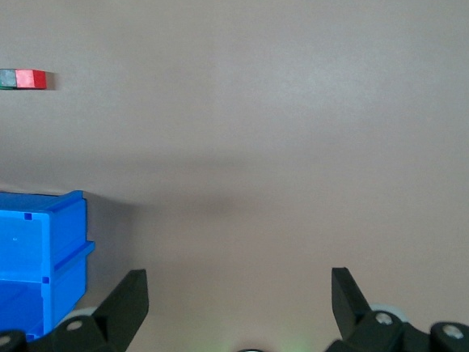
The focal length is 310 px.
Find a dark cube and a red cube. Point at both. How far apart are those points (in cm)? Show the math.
Dark cube: at (7, 79), depth ≈ 61.1 cm
Red cube: at (33, 79), depth ≈ 61.9 cm
Difference across the image ≈ 4.5 cm
Depth difference = 61.9 − 61.1 = 0.8 cm
Straight-line distance = √(difference across the image² + depth difference²) = √(4.5² + 0.8²) = 4.6 cm
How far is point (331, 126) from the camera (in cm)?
65.4
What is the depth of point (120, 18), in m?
0.633
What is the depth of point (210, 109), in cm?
65.6
